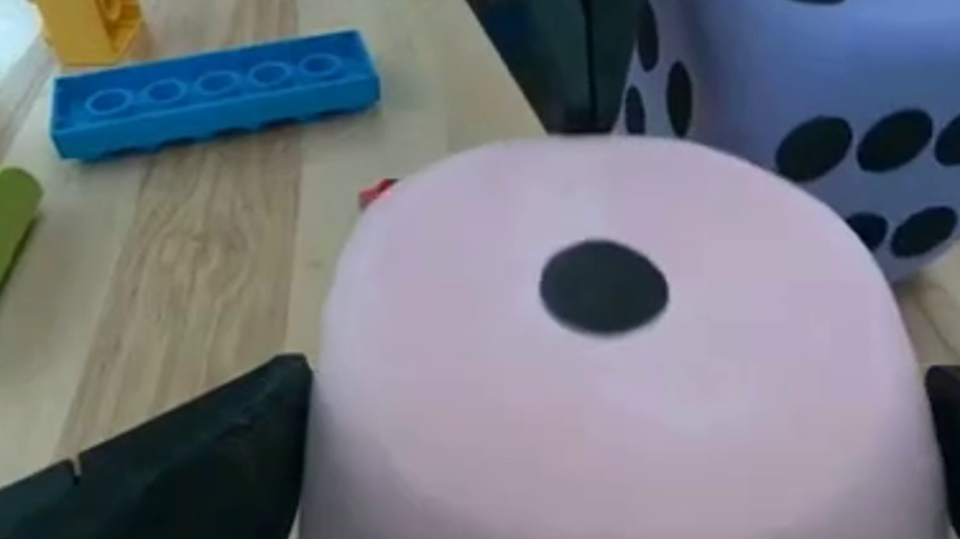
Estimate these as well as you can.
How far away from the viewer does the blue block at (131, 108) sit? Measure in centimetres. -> ~25.2 cm.
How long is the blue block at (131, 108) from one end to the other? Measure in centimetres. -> ~9.7 cm.
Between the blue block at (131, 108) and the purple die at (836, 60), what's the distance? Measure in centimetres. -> ~20.4 cm.
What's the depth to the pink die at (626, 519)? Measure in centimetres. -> ~8.1 cm.
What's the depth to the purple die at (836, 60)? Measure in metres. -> ~0.161 m.
